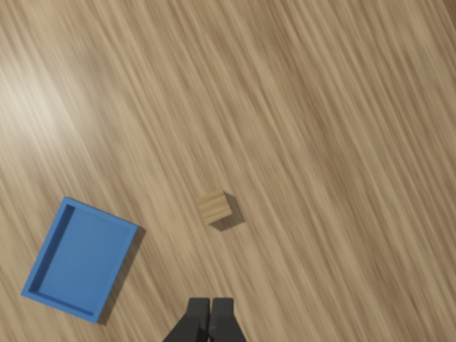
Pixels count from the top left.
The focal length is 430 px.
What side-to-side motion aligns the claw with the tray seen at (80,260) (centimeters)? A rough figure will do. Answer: 16 cm to the left
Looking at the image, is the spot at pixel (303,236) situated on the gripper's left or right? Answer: right
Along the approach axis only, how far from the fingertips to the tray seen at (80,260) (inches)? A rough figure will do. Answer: around 11 in
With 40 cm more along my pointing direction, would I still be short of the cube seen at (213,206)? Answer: no
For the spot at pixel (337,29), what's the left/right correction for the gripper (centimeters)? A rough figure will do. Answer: 12 cm to the right
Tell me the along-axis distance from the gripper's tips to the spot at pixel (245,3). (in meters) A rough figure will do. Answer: around 0.38 m
